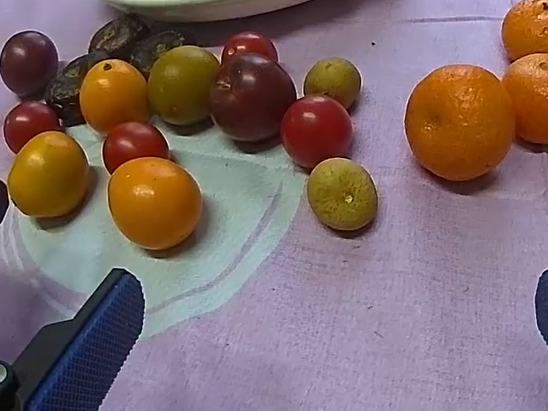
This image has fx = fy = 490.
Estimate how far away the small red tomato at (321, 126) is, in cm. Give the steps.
True span ≈ 2.9 cm
Edge pixels: (283, 142), (349, 116)
Span in the image = sqrt((349 - 283)^2 + (142 - 116)^2) = 71 px
Depth = focal length * true span / span in the image = 490 * 2.9 / 71 = 20.0 cm
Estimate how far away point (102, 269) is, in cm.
17.4
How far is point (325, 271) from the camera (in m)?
0.171
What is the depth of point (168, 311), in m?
0.161
